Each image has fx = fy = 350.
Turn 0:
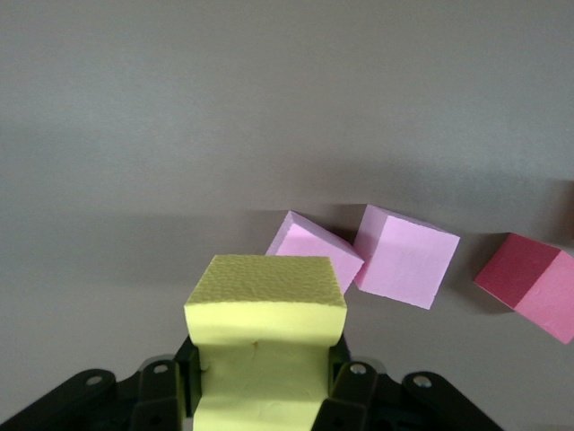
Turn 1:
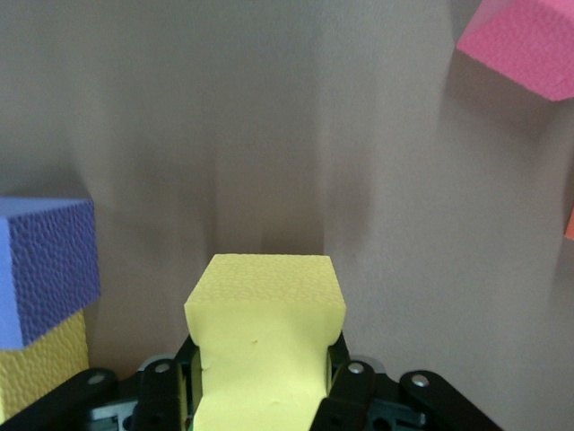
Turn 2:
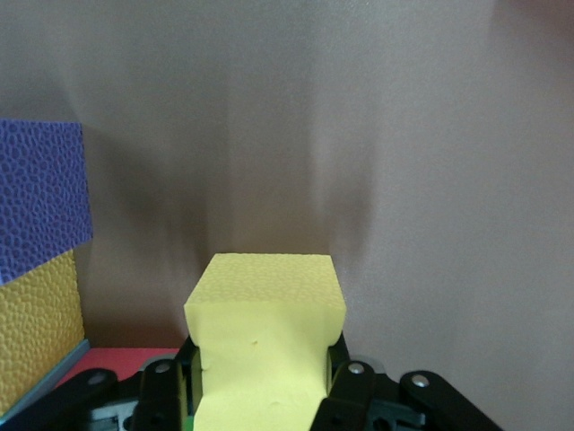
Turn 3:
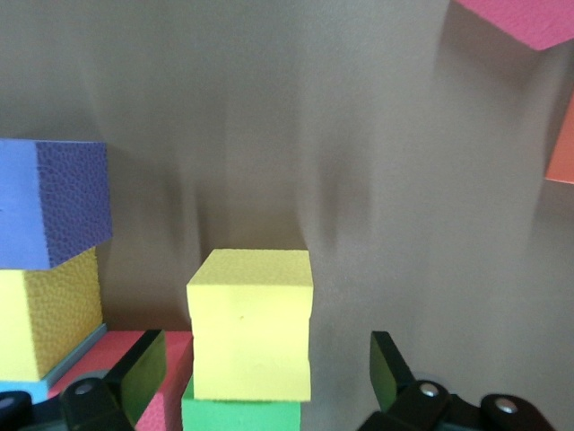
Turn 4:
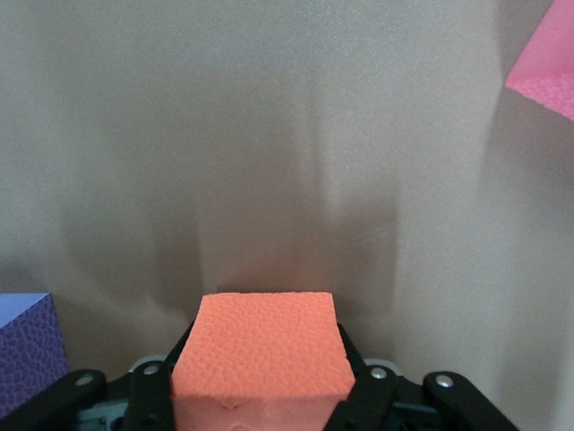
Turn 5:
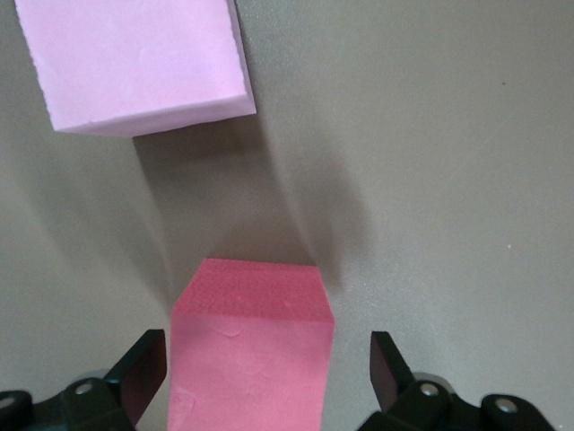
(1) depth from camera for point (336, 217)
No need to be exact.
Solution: 18 centimetres, roughly.
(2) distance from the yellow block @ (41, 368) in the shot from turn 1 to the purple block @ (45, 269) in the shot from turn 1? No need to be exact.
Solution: Straight line: 6 centimetres.
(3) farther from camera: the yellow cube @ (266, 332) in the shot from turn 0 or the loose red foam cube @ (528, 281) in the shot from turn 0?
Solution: The loose red foam cube is the farther one.
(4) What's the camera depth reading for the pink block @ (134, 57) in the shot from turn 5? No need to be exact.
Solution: Estimated at 11 centimetres.
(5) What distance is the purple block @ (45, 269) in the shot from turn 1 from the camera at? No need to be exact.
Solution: Around 17 centimetres.
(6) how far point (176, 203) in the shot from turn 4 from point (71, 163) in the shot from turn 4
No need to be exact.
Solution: It comes to 5 centimetres.
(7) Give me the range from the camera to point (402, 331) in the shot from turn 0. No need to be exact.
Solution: 34 centimetres or so.
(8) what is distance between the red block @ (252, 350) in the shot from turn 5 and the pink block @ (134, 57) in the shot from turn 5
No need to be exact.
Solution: Somewhere around 11 centimetres.
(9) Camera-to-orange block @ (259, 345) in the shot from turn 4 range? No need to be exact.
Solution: 12 centimetres, roughly.
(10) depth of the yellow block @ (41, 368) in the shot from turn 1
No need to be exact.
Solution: I'd estimate 18 centimetres.
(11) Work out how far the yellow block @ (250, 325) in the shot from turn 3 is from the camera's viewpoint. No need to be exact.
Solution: Somewhere near 16 centimetres.
